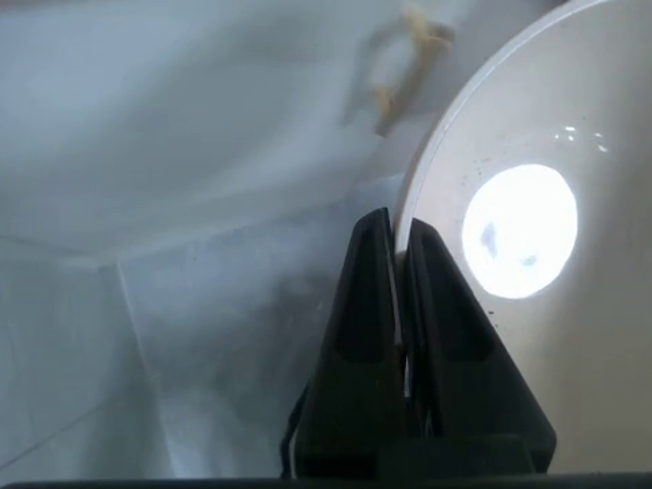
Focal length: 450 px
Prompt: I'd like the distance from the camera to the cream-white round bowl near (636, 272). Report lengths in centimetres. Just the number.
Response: 15.7

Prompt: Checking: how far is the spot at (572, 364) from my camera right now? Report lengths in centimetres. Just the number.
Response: 15.7

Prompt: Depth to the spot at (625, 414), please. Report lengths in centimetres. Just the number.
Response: 14.3

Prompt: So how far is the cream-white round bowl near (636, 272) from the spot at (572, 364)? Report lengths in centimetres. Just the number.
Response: 4.3

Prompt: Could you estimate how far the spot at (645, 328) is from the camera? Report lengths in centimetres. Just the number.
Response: 15.2

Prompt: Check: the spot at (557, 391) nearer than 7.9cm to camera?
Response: no

